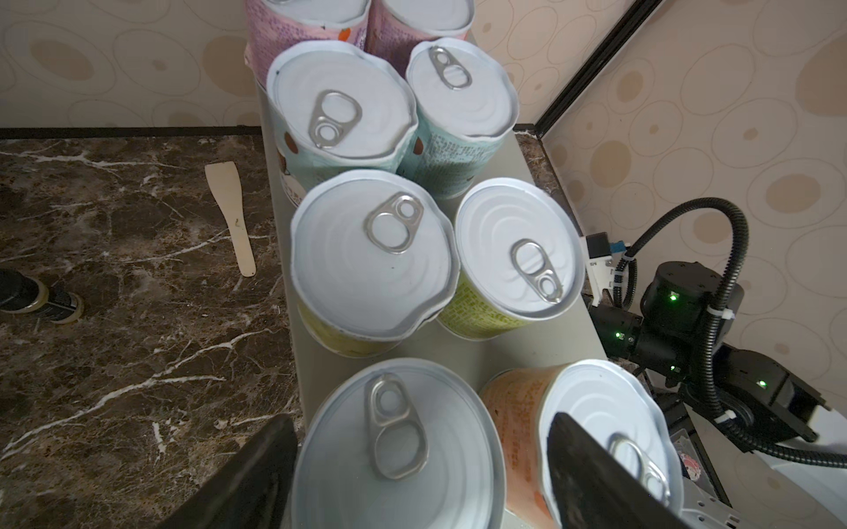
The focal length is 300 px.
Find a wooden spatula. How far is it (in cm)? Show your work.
Location: (222, 173)
Endpoints: (218, 163), (255, 274)
Size in pixels = sqrt((255 - 218)^2 + (274 - 163)^2) = 117 px
True size ≈ 21.0 cm
Depth = focal length * true size / size in pixels = 300 * 21.0 / 117 = 53.8 cm
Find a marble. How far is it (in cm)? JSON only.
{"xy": [136, 393], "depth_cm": 40.3}
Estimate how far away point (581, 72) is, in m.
0.743
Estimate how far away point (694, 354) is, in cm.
29.8
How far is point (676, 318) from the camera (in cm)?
30.6
